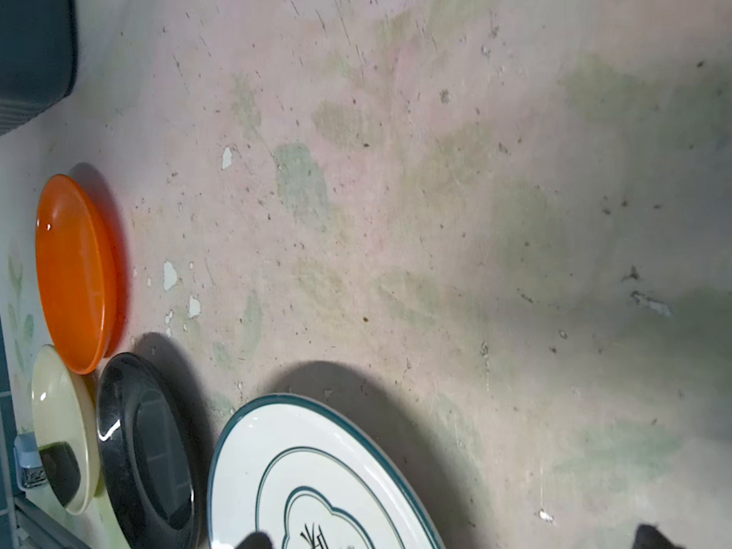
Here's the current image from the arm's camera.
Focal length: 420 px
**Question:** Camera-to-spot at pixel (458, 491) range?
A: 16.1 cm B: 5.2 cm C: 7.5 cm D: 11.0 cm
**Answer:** A

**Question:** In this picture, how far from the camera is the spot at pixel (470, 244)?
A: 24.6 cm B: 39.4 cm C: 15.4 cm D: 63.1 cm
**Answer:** C

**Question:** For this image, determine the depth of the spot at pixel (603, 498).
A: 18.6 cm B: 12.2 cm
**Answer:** B

